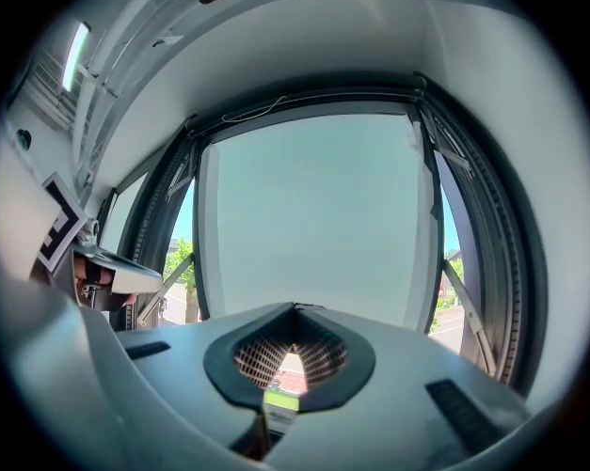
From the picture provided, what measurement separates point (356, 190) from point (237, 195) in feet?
1.223

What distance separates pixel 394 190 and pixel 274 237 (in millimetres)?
369

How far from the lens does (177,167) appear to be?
0.375 m

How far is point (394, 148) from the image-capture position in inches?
12.79

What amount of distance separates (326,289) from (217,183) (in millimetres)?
516

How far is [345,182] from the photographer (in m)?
0.367

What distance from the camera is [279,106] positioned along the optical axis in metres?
0.332

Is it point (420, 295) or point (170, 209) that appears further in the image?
point (170, 209)

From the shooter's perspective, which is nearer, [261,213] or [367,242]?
[367,242]

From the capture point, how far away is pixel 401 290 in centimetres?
33.3

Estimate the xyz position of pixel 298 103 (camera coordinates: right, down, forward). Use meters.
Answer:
(0.012, -0.385, 0.324)

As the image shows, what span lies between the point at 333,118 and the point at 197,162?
0.516 metres

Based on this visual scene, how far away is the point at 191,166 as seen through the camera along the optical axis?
43.1 cm

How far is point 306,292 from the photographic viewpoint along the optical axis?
1.315 feet

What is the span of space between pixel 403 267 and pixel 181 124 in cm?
96.7

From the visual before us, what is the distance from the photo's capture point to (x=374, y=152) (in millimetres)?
342

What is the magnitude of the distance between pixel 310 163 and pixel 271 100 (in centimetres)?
21.7

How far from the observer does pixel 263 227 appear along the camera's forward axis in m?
0.429

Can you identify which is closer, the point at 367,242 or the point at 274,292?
the point at 367,242

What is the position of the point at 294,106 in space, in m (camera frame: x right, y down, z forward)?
(-0.002, -0.384, 0.334)

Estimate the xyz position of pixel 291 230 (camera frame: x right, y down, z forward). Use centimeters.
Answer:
(-1.1, -1.4, 40.8)
